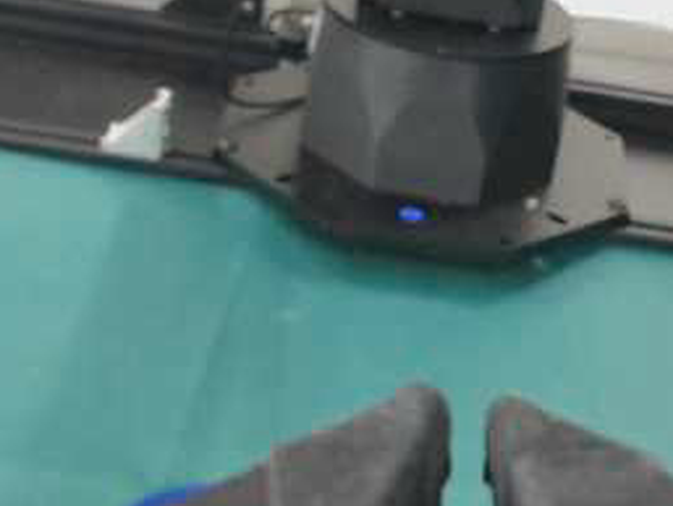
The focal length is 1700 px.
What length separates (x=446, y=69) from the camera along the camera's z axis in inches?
29.78

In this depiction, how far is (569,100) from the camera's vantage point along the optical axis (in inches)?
37.29

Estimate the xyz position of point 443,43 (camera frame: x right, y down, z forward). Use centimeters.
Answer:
(4.8, -9.3, 76.3)

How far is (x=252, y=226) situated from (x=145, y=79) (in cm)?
16.2

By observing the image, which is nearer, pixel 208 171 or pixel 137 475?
pixel 137 475

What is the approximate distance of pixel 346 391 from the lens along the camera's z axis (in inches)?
26.89

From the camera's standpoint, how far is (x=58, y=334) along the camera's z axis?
2.285 feet

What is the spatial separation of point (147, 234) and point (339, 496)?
66.7cm

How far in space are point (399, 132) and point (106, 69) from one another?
220 millimetres

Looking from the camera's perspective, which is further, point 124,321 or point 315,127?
point 315,127

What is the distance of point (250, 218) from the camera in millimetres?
802

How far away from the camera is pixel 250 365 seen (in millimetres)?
693

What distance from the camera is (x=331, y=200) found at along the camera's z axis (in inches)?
30.87

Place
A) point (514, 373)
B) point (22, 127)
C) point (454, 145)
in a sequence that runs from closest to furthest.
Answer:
1. point (514, 373)
2. point (454, 145)
3. point (22, 127)

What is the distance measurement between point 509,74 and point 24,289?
0.230 meters

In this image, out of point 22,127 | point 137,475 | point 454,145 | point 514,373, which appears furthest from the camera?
point 22,127

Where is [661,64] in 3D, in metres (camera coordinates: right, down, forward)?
(0.221, -0.129, 1.159)

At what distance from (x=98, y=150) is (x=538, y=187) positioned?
21.0 cm

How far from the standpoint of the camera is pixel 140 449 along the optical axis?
0.633 m

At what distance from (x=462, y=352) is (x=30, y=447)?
190mm

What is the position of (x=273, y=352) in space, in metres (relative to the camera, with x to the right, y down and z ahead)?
(-0.026, 0.041, 0.702)

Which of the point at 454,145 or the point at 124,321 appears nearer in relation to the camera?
the point at 124,321

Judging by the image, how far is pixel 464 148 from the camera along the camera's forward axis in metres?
0.777
